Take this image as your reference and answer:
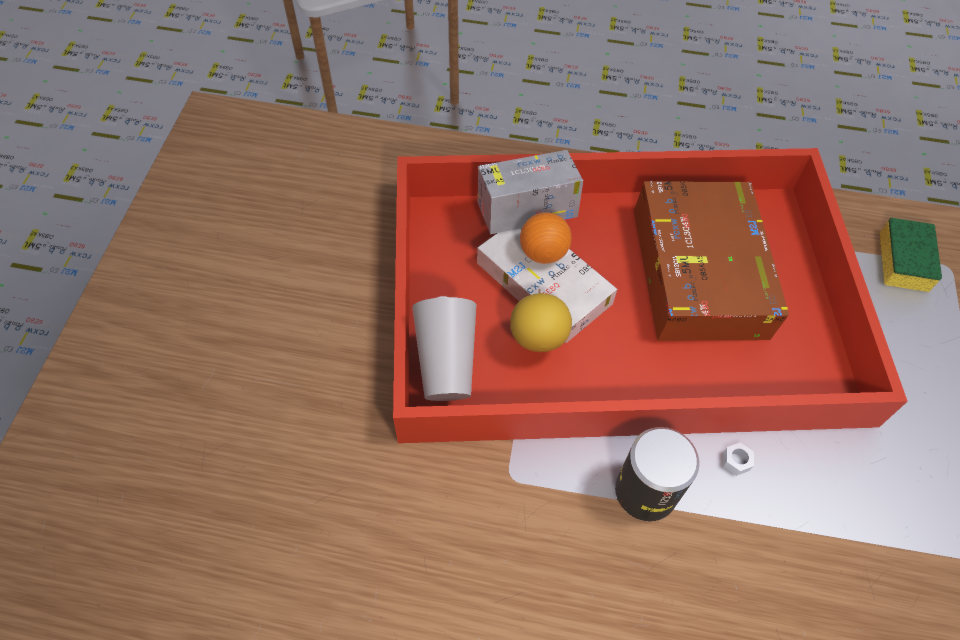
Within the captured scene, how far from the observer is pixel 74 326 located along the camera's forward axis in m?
1.050

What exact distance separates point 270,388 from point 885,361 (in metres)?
0.757

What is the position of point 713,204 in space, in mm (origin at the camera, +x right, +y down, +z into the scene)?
(319, -158, 1085)

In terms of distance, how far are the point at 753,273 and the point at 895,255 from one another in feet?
0.738

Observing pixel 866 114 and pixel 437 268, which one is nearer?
pixel 437 268

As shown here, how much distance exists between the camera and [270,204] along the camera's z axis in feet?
3.814

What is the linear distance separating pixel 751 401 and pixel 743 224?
0.270m

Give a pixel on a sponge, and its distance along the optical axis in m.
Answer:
(910,254), 1.089 m

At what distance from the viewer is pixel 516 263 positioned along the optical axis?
1063mm

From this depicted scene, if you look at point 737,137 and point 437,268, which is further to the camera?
point 737,137

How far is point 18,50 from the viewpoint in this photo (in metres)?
2.553

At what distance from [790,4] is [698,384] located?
2.223m

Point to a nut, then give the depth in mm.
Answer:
[743,453], 961 mm

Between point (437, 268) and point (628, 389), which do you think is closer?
point (628, 389)

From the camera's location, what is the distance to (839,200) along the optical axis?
3.882 feet

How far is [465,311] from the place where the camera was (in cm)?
93.4

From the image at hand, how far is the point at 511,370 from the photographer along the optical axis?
1.022 m

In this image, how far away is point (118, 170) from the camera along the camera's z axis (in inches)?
90.38

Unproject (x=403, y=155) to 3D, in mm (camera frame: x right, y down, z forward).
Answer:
(-117, -252, 1217)
